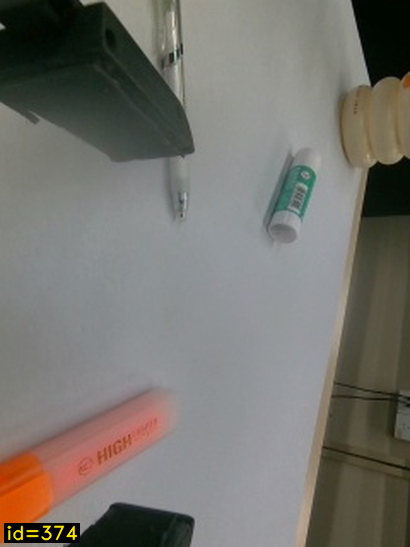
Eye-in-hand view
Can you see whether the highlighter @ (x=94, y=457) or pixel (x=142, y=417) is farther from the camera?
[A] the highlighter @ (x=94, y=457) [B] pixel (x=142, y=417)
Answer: B
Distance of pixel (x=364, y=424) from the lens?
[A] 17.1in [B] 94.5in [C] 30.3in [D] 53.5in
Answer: D
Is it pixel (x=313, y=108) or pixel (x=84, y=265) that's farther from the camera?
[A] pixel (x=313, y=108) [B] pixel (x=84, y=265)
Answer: A
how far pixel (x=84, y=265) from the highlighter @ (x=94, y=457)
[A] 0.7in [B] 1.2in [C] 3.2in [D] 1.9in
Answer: C
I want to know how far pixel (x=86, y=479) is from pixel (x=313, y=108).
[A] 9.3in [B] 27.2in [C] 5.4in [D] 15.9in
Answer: D
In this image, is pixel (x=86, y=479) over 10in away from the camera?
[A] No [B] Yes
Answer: A
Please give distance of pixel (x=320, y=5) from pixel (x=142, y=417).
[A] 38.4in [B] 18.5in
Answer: B
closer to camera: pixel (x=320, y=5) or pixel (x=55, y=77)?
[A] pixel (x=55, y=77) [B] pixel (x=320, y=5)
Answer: A
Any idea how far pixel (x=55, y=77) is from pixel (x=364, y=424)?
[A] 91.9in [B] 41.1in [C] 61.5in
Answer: C
